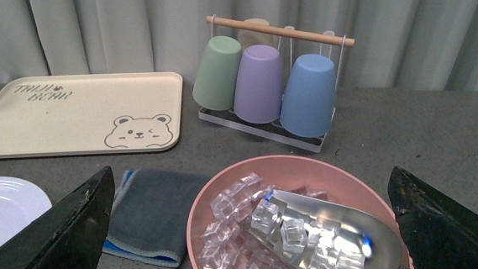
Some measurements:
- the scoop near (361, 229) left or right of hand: Right
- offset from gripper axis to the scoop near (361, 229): 12cm to the right, then 19cm down
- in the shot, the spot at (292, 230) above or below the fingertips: Below
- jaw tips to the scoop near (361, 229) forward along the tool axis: 13cm
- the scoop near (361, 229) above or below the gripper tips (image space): Below
